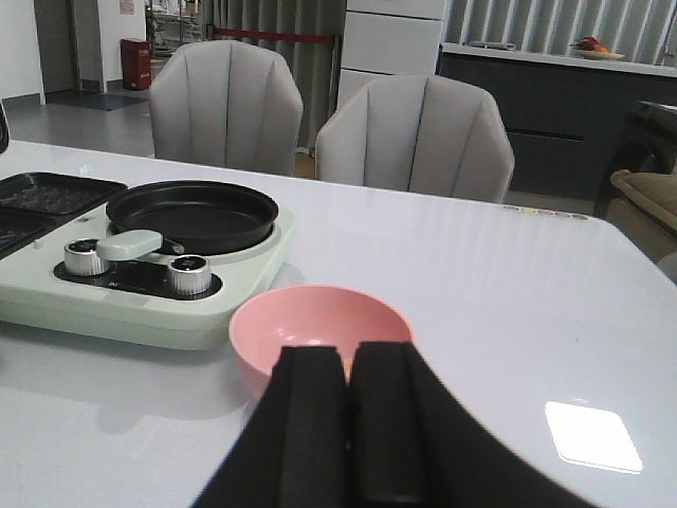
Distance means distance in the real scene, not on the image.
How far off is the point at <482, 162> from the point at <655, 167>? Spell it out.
Eight hundred fifty-four millimetres.

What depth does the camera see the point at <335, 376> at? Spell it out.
One hundred millimetres.

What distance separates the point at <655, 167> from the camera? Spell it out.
One thousand seven hundred fourteen millimetres.

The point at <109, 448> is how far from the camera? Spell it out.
Three hundred thirty-one millimetres.

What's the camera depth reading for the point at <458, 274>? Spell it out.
Six hundred nineteen millimetres.

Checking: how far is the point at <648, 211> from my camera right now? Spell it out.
One thousand three hundred ninety-six millimetres.

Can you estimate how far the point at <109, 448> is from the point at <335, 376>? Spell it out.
Two hundred ninety-one millimetres.

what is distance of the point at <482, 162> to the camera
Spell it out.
One thousand two hundred twenty-four millimetres.

